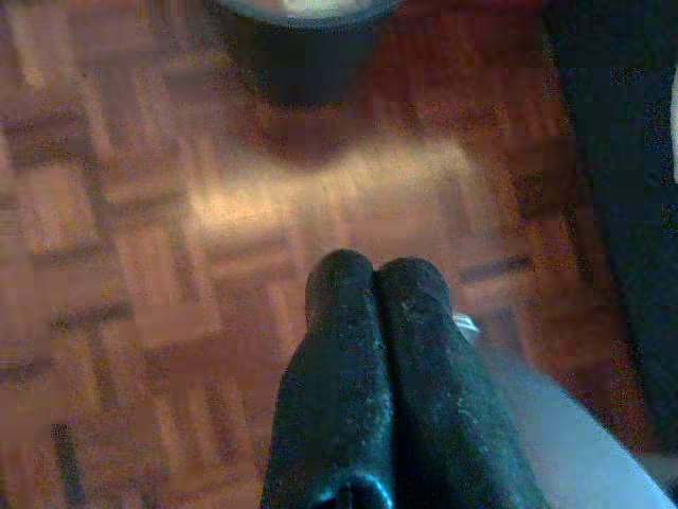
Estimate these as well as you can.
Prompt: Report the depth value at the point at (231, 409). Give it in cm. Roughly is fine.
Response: 63 cm

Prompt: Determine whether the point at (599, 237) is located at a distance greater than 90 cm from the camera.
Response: no

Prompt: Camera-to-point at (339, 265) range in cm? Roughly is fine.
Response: 9 cm

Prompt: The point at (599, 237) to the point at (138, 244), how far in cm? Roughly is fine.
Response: 72 cm

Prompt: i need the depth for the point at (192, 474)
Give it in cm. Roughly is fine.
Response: 62 cm

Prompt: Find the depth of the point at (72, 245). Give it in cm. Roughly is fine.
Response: 62 cm

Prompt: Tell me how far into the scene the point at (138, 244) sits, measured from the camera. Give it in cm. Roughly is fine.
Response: 63 cm

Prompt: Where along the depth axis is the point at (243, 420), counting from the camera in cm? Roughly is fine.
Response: 63 cm

